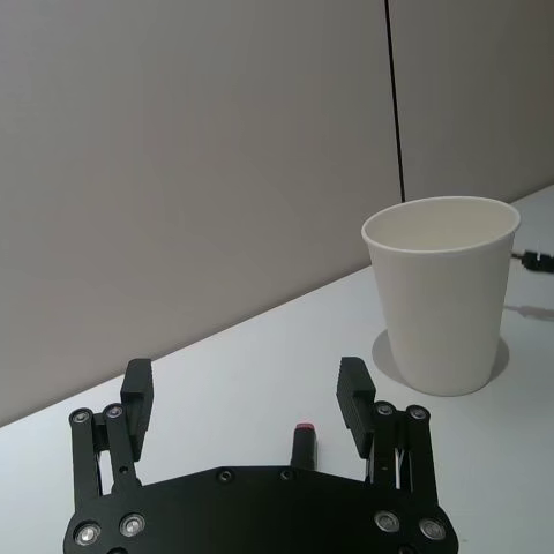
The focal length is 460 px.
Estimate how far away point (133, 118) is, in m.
0.353
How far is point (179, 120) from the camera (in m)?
0.367
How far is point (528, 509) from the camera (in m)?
0.221
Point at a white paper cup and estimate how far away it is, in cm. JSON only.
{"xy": [439, 296], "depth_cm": 26.0}
